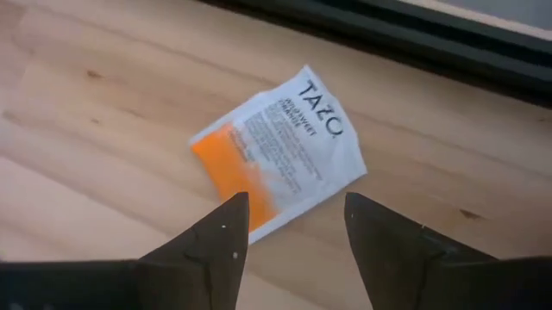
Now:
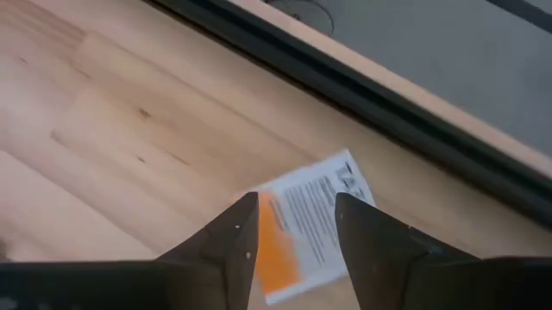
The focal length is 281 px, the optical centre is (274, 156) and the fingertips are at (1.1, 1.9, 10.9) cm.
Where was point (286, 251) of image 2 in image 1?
[253, 183]
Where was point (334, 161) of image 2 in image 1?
[295, 81]
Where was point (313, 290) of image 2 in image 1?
[293, 222]
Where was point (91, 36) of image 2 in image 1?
[31, 10]
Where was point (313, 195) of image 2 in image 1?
[275, 118]
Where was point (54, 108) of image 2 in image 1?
[2, 88]
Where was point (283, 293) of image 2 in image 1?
[260, 232]
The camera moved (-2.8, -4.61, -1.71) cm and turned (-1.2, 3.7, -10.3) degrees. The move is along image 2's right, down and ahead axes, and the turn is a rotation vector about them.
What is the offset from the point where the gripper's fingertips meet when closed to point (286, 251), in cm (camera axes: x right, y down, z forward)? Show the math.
Match in image 1: (253, 183)
Lens distortion: small
With the camera's turn undone = (253, 183) rotated by (1.2, -3.7, 10.3) degrees = (231, 171)
Parallax in y = 171 - 251 = -80 px
Pixels from centre = 171 - 156 = 15 px
Depth = (focal length * move down - pixels from centre * move ahead) / parallax = (281 * (-4.61) - 15 * (-1.71)) / (-80) = (-1295.41 - (-25.65)) / (-80) = -1269.76 / (-80) = 15.9 cm
Right of the camera = (x - centre x) * depth / focal length = (286 - 274) * 15.9 / 281 = 0.7 cm
Down from the camera = (y - centre y) * depth / focal length = (251 - 156) * 15.9 / 281 = 5.4 cm
Offset = (right, down, depth) - fingertips = (0.7, 5.4, 15.9) - (1.1, 1.9, 10.9) = (-0.4, 3.5, 5.0) cm
Between the fingers? no
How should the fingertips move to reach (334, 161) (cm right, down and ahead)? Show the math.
Match in image 1: (295, 81)
Lens distortion: small
With the camera's turn undone = (295, 81) rotated by (1.2, -3.7, 10.3) degrees = (291, 78)
Parallax in y = 78 - 161 = -83 px
Pixels from centre = 78 - 156 = -78 px
Depth = (focal length * move down - pixels from centre * move ahead) / parallax = (281 * (-4.61) - (-78) * (-1.71)) / (-83) = (-1295.41 - 133.38) / (-83) = -1428.79 / (-83) = 17.2 cm
Right of the camera = (x - centre x) * depth / focal length = (334 - 274) * 17.2 / 281 = 3.7 cm
Down from the camera = (y - centre y) * depth / focal length = (161 - 156) * 17.2 / 281 = 0.3 cm
Offset = (right, down, depth) - fingertips = (3.7, 0.3, 17.2) - (1.1, 1.9, 10.9) = (2.6, -1.6, 6.3) cm
Between the fingers? no
